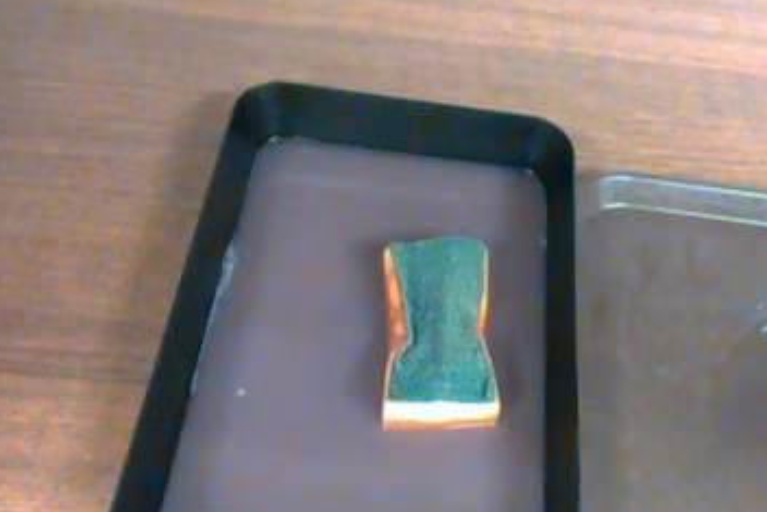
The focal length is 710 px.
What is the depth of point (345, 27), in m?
0.477
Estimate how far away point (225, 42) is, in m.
0.455
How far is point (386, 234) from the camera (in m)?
0.394
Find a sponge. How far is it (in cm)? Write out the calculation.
Pixel: (441, 375)
Endpoints: (388, 333), (482, 333)
Apparent span = 482 - 388 = 94 px
True span: about 4.6 cm
Depth = focal length * true span / apparent span = 710 * 4.6 / 94 = 34.7 cm
